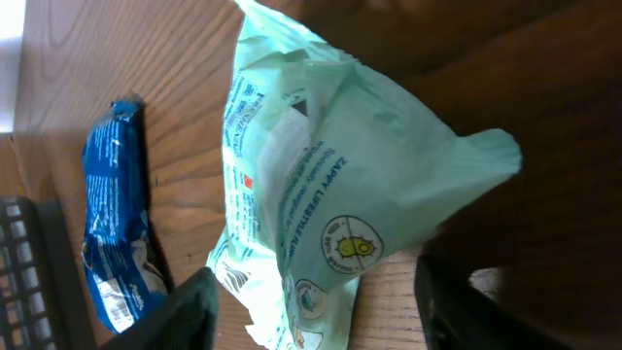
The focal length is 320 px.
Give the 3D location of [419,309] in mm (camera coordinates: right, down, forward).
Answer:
(33, 40, 93)

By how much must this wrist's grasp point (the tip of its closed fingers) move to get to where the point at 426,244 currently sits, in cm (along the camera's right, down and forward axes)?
(3.6, -1.3, 0.0)

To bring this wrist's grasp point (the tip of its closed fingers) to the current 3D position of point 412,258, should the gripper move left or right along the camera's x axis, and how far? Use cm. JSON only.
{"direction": "right", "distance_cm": 3.3}

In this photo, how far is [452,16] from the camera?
8.0cm

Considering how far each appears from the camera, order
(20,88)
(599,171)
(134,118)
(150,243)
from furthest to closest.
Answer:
1. (20,88)
2. (150,243)
3. (134,118)
4. (599,171)

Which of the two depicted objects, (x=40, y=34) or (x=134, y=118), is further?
(x=40, y=34)

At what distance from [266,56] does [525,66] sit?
0.204 ft

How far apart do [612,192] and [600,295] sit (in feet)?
0.077

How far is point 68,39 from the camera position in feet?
1.006

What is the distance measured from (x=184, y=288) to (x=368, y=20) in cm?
9.2

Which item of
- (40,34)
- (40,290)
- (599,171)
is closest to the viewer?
(599,171)

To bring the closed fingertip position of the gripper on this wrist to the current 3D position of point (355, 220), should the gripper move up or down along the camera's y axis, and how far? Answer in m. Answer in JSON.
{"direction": "up", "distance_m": 0.026}

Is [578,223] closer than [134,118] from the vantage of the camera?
Yes

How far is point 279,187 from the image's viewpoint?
0.072 meters

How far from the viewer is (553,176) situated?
7.1cm

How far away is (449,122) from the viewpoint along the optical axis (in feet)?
0.277

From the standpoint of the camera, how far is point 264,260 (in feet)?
0.339

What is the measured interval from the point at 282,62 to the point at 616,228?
0.083 m

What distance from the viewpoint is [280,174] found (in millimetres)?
72

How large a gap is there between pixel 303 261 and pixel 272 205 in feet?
0.048

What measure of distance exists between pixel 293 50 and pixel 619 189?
7.8 centimetres

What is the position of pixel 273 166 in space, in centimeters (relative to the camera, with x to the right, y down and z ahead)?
(-0.8, -0.2, 7.4)

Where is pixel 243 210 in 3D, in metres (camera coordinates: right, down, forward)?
(-0.020, 0.011, 0.096)

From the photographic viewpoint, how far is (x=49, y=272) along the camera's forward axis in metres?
0.442

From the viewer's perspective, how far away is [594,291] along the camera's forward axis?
2.74 inches

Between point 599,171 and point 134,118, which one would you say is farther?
point 134,118

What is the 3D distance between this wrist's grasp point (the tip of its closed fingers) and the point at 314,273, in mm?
28
